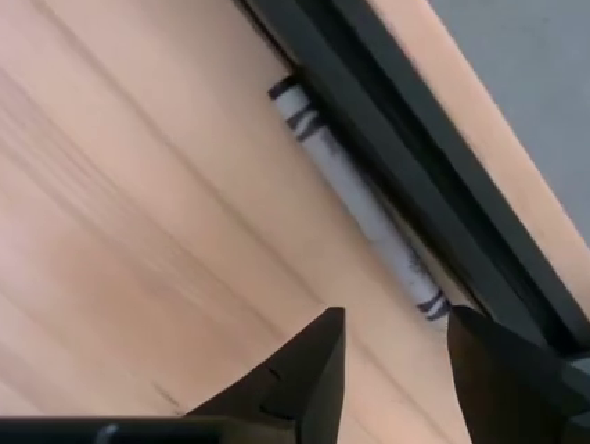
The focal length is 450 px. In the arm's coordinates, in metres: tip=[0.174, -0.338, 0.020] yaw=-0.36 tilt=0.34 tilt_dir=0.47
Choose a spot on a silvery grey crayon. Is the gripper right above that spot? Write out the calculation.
Silvery grey crayon: at (327, 153)
Spot straight below the gripper: (375, 297)
Offset right in the picture: about -0.016 m
Offset up in the picture: about 0.042 m
Picture right, in the arm's axes = (cos(yaw), sin(yaw)) = (cos(-0.36), sin(-0.36)) = (0.936, -0.352)
Picture up, in the arm's axes = (-sin(yaw), cos(yaw)) = (0.352, 0.936)
Move = offset right * picture right + offset up * picture up = -0.016 * (0.936, -0.352) + 0.042 * (0.352, 0.936) = (0.000, 0.045) m
Goal = tip + move = (0.174, -0.338) + (0.000, 0.045) = (0.174, -0.293) m
Distance to move = sqrt(0.000^2 + 0.045^2) = 0.045 m
Lined up (within 0.02 m)? 0.045 >= 0.02, so no
